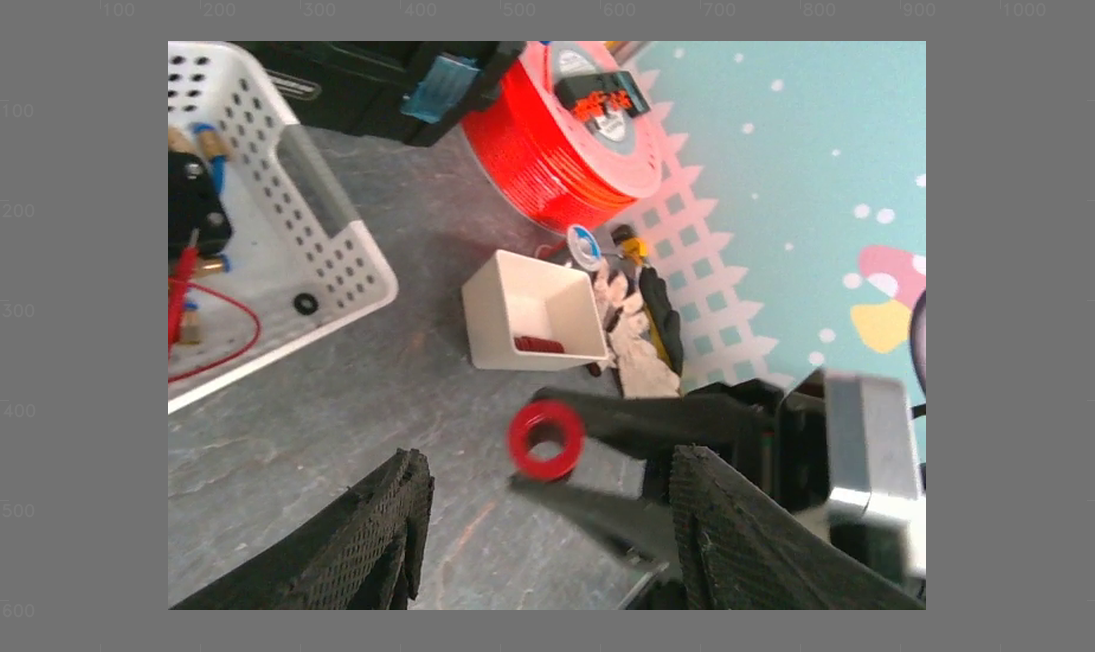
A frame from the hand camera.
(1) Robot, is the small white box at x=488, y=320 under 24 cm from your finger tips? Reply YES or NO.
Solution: NO.
